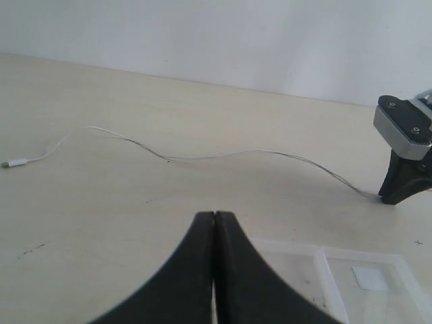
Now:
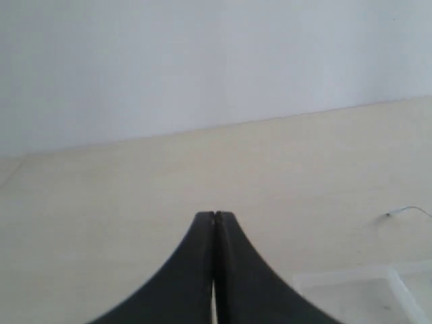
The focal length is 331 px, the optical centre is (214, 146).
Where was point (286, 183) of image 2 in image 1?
[245, 151]
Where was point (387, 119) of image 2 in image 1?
[351, 118]
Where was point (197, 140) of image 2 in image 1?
[167, 85]
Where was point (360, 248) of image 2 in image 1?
[298, 225]
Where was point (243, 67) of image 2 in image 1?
[234, 25]
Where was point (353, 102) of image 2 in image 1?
[325, 94]
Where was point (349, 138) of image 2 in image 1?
[313, 126]
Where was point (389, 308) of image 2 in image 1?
[310, 284]
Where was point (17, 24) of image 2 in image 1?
out of view
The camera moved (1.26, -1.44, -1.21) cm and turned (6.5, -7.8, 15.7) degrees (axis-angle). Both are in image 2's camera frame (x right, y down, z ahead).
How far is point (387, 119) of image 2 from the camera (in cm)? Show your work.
Match in image 1: (351, 118)
Lens distortion: small
With the camera's turn undone = (351, 118) rotated by (-6.5, 7.8, -15.7) degrees = (396, 110)
Parallax in x = 396 - 387 = 9 px, too small to triangulate
Depth by eye ~ 62.8 cm
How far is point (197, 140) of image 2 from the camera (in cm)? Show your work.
Match in image 1: (167, 85)
Lens distortion: small
With the camera's turn undone = (167, 85) rotated by (-6.5, 7.8, -15.7) degrees = (203, 132)
Parallax in y = 132 - 140 = -8 px, too small to triangulate
Depth by eye ~ 66.1 cm
